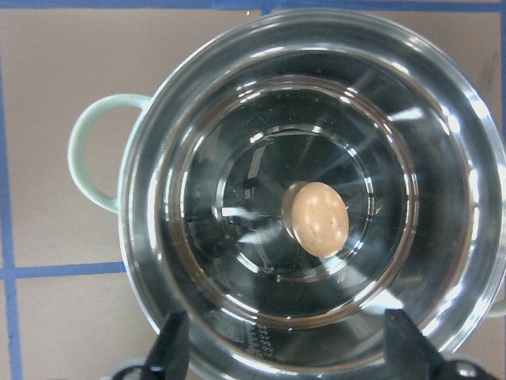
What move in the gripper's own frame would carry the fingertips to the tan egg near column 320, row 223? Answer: 3.4 cm right / 2.4 cm up / 10.0 cm forward
